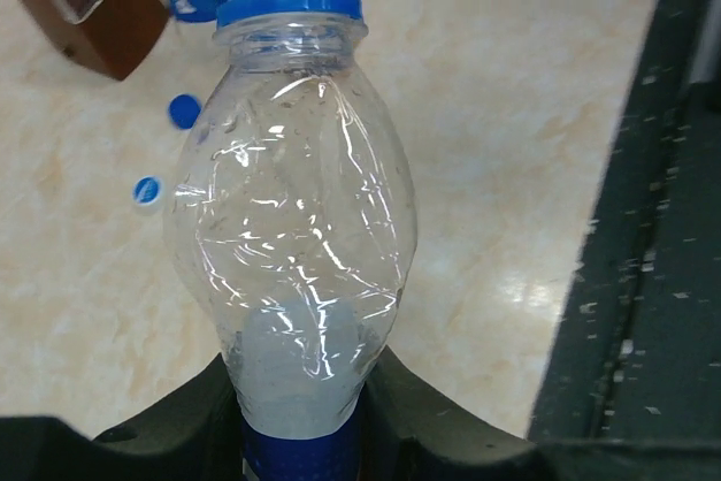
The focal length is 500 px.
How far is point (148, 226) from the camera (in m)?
0.42
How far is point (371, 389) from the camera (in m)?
0.10
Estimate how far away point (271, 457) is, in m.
0.10
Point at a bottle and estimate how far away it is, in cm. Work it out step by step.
Position in the image: (293, 230)
Edge pixels: (182, 276), (406, 276)
Size in the image = 406 - 182 = 224 px
True size: about 4.3 cm
Depth = focal length * true size / size in the image = 500 * 4.3 / 224 = 9.6 cm
